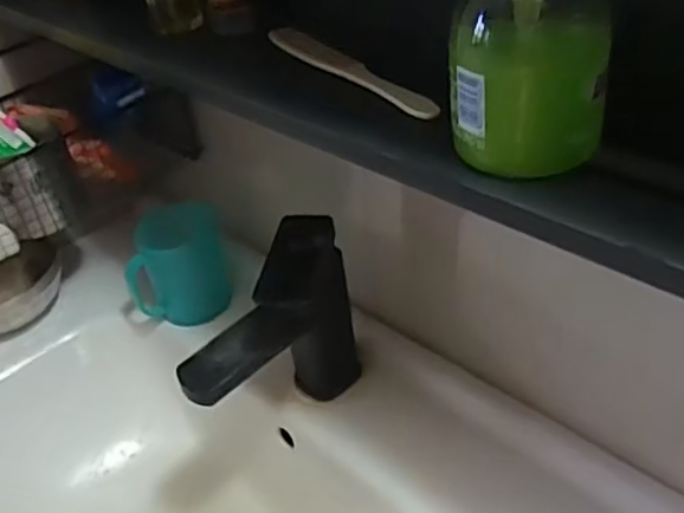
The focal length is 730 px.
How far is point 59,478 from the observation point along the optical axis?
2.332 ft

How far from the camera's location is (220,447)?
75.7cm

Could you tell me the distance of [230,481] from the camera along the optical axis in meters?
0.751

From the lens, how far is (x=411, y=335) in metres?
0.653

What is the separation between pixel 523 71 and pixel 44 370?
570 millimetres

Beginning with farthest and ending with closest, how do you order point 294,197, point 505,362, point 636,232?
point 294,197, point 505,362, point 636,232

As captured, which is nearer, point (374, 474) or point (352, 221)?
point (374, 474)

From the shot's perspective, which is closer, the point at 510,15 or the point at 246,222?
the point at 510,15

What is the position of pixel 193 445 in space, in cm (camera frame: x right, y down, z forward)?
(-15.4, 19.5, 75.5)

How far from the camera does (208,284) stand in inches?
28.93

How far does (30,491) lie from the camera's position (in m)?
0.695

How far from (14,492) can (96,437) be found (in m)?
0.086

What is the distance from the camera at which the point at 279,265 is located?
528 mm

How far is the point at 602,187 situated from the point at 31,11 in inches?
23.06

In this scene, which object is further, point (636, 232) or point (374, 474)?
point (374, 474)

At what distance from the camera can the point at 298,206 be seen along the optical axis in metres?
0.763

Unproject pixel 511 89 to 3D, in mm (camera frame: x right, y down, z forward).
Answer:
(77, -76, 333)

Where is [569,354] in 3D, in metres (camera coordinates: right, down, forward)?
(0.175, 0.075, 0.560)

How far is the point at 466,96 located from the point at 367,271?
1.232 feet

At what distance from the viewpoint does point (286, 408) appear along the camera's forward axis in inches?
25.36

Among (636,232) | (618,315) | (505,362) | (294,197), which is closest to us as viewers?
(636,232)

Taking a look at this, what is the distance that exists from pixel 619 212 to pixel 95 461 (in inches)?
23.23

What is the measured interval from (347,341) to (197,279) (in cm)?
18.8
